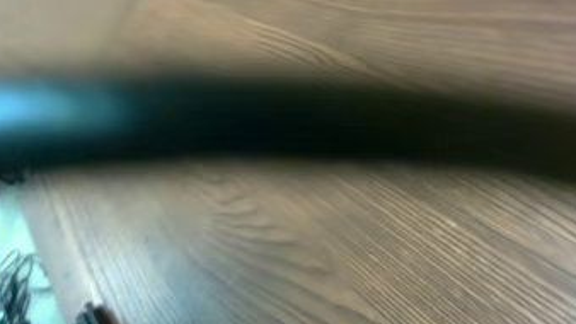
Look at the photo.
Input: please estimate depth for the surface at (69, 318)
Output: approx. 65 centimeters
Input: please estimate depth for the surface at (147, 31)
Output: approx. 83 centimeters
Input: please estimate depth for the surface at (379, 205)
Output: approx. 43 centimeters
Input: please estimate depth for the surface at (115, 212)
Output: approx. 68 centimeters
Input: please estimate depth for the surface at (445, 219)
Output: approx. 39 centimeters
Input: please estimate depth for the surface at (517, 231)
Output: approx. 35 centimeters
